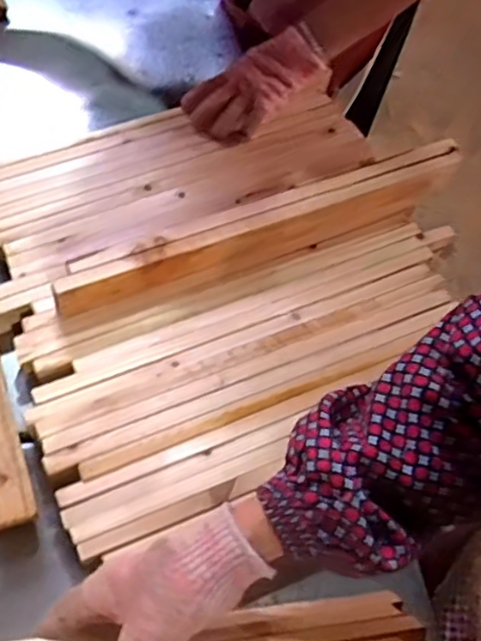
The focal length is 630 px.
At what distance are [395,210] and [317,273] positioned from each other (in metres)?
0.142

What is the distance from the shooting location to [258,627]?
1.493 ft

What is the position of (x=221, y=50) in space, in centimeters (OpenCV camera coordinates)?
(-3.4, -41.0, 97.6)

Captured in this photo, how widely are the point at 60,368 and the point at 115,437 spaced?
9.3 cm

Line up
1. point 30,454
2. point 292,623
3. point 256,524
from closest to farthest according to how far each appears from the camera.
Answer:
point 256,524, point 292,623, point 30,454

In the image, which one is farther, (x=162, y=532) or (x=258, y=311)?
(x=258, y=311)

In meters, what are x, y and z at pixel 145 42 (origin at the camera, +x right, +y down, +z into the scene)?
(-0.149, -0.425, 0.964)

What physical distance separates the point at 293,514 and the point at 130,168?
0.510m

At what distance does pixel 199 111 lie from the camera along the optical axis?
0.839 meters

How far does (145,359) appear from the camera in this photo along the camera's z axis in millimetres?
654

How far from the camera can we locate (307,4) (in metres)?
0.934

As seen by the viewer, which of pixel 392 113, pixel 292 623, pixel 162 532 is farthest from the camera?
pixel 392 113

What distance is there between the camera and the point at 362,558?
1.315 ft

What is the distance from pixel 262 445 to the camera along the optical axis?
0.636 metres

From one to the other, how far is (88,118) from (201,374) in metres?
0.437

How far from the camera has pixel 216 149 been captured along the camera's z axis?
0.808 metres

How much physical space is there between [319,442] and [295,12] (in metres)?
0.750

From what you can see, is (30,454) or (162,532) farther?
(30,454)

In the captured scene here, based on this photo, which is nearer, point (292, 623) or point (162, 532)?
point (292, 623)

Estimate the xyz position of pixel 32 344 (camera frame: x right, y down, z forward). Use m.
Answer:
(-0.219, 0.026, 0.634)

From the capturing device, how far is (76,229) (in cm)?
72.4

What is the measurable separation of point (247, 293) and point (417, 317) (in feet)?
0.614

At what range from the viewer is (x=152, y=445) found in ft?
2.017
